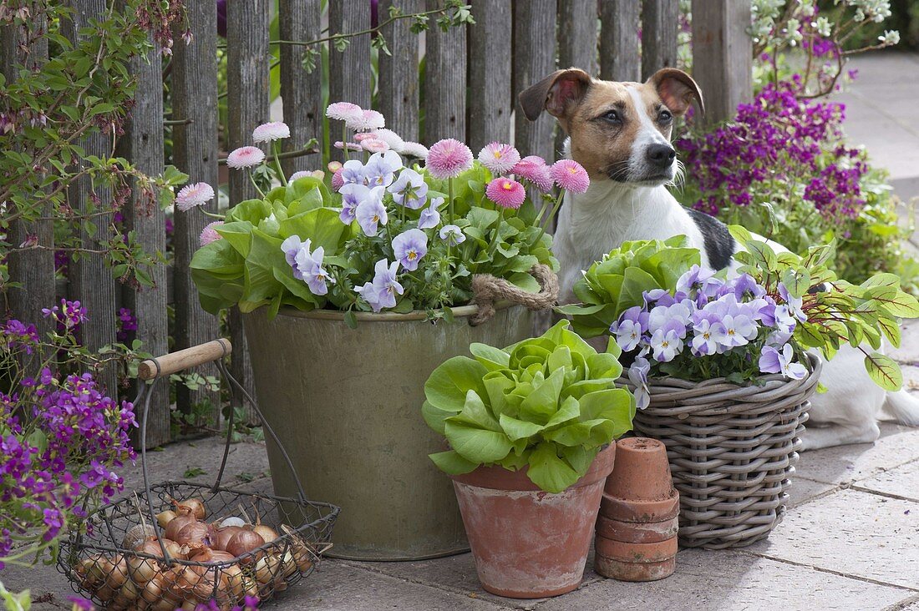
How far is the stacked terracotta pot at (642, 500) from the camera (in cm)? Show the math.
Endpoints: (641, 437), (634, 582)
Physical size ≈ 38.2 cm
Apparent size = √((641 - 634)² + (582 - 437)²) = 145 px
Focal length ≈ 1050 px
Depth = focal length · physical size / apparent size = 1050 · 38.2 / 145 = 276.6 cm
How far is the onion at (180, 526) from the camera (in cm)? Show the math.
Endpoints: (164, 536), (192, 516)
Physical size ≈ 8.6 cm
Apparent size = √((192 - 164)² + (536 - 516)²) = 34 px
Depth = focal length · physical size / apparent size = 1050 · 8.6 / 34 = 265.6 cm
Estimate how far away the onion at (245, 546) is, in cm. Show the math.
Endpoints: (254, 531), (235, 557)
Physical size ≈ 7.9 cm
Apparent size = √((254 - 235)² + (557 - 531)²) = 32 px
Depth = focal length · physical size / apparent size = 1050 · 7.9 / 32 = 259.2 cm
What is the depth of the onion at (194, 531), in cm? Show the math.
Endpoints: (176, 535), (210, 535)
Physical size ≈ 8.5 cm
Apparent size = 210 - 176 = 34 px
Depth = focal length · physical size / apparent size = 1050 · 8.5 / 34 = 262.5 cm
